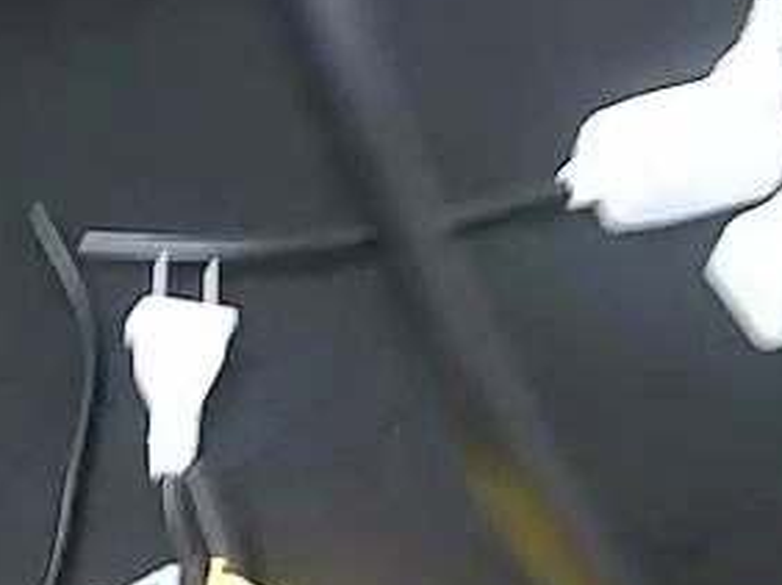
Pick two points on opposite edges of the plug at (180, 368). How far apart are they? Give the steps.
Physical size ≈ 2.0 cm
Opposite edges: (131, 353), (216, 379)
Size in the image = √((216 − 131)² + (379 − 353)²) = 89 px
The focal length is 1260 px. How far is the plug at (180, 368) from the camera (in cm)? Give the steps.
Distance = focal length × physical size ÷ size in the image = 1260 × 2.0 ÷ 89 = 28.3 cm
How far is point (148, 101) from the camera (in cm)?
34.0
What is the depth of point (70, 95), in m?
0.339
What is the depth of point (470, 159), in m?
0.338
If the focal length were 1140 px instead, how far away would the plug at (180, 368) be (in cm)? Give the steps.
Distance = focal length × physical size ÷ size in the image = 1140 × 2.0 ÷ 89 = 25.6 cm
